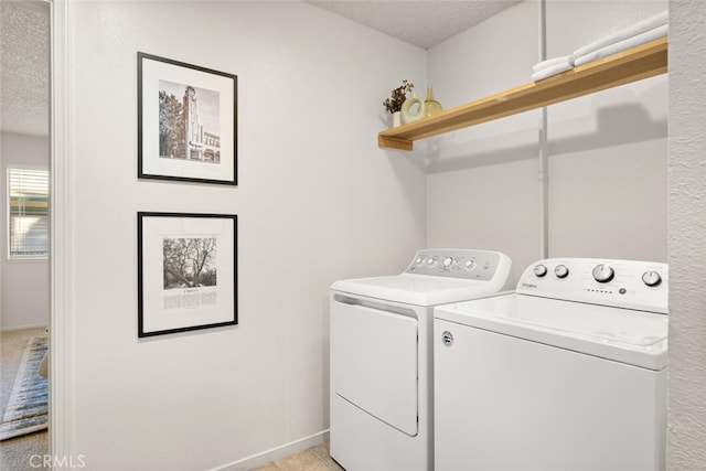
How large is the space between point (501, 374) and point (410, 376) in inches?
15.9

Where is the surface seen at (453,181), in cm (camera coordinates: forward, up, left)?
(250, 34, -63)

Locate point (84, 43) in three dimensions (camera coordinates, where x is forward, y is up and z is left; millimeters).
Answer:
(1556, 748, 1047)

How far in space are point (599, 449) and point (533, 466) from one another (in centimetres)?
22

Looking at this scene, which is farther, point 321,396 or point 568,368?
point 321,396

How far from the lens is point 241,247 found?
1.93 metres

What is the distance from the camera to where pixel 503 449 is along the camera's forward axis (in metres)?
1.22

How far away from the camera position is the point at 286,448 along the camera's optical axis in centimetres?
206

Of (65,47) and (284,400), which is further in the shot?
(284,400)

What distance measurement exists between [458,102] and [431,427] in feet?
6.08

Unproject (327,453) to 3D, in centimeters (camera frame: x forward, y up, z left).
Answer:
(209, -114, 14)

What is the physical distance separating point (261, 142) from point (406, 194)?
101cm

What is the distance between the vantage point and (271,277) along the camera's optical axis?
2.03m

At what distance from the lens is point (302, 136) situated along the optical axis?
2131 mm

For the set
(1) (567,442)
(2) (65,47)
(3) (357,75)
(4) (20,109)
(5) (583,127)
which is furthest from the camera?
(4) (20,109)

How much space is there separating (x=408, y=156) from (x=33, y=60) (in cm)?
263

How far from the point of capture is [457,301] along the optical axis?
1.60m

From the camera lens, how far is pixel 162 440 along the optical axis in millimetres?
1737

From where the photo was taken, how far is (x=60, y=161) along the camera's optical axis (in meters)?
1.51

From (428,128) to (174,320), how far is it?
5.33 feet

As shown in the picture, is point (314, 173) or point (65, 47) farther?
point (314, 173)

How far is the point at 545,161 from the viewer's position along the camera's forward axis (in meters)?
2.03

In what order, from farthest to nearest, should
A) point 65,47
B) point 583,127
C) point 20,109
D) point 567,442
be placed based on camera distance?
1. point 20,109
2. point 583,127
3. point 65,47
4. point 567,442
